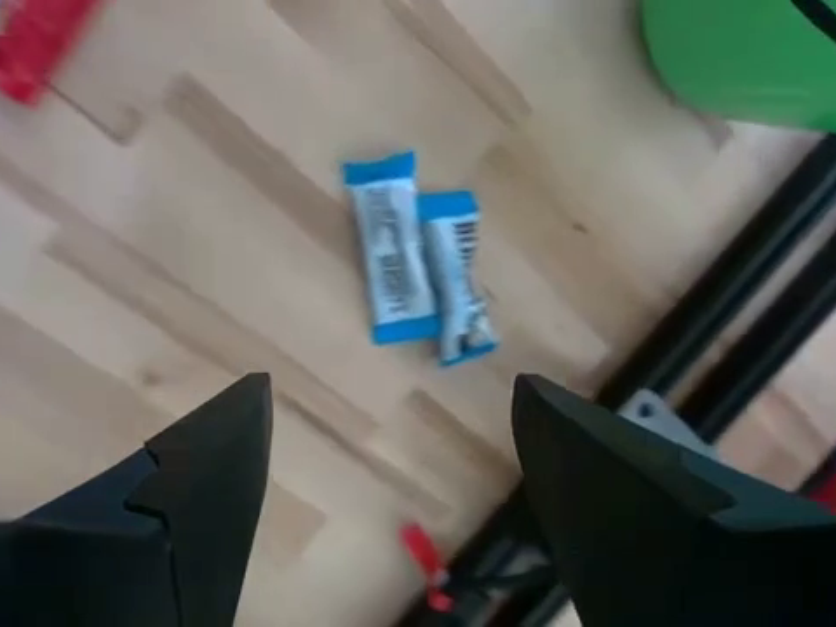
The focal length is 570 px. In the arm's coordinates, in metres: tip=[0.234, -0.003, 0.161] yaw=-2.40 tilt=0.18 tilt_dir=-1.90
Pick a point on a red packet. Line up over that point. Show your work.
Red packet: at (14, 49)
Where the gripper would land: (319, 253)
Offset right in the picture ≈ -0.120 m
Offset up in the picture ≈ 0.087 m
Picture right, in the arm's axes = (cos(yaw), sin(yaw)) = (cos(-2.40), sin(-2.40)) = (-0.737, -0.675)
Picture up, in the arm's axes = (-sin(yaw), cos(yaw)) = (0.675, -0.737)
Move = offset right × picture right + offset up × picture up = -0.120 × (-0.737, -0.675) + 0.087 × (0.675, -0.737) = (0.147, 0.017) m
New position = tip + move = (0.234, -0.003) + (0.147, 0.017) = (0.381, 0.014) m
Distance to move = √(0.147² + 0.017²) = 0.148 m
Already lined up (within 0.02 m)? 0.148 ≥ 0.02, so no
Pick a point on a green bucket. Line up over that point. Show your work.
Green bucket: at (772, 61)
Where the gripper would land: (319, 253)
Offset right in the picture ≈ 0.161 m
Offset up in the picture ≈ 0.080 m
Picture right, in the arm's axes = (cos(yaw), sin(yaw)) = (cos(-2.40), sin(-2.40)) = (-0.737, -0.675)
Picture up, in the arm's axes = (-sin(yaw), cos(yaw)) = (0.675, -0.737)
Move = offset right × picture right + offset up × picture up = 0.161 × (-0.737, -0.675) + 0.080 × (0.675, -0.737) = (-0.065, -0.168) m
New position = tip + move = (0.234, -0.003) + (-0.065, -0.168) = (0.169, -0.171) m
Distance to move = √((-0.065)² + (-0.168)²) = 0.180 m
Already lined up (within 0.02 m)? 0.180 ≥ 0.02, so no
